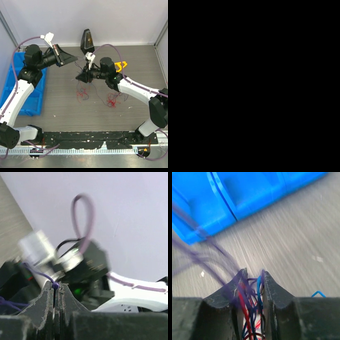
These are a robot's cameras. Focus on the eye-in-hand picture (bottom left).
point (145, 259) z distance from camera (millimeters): 815
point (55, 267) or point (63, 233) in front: point (55, 267)
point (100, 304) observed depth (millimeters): 347
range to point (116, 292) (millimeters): 371
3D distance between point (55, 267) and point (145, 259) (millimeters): 679
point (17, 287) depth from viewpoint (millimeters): 236
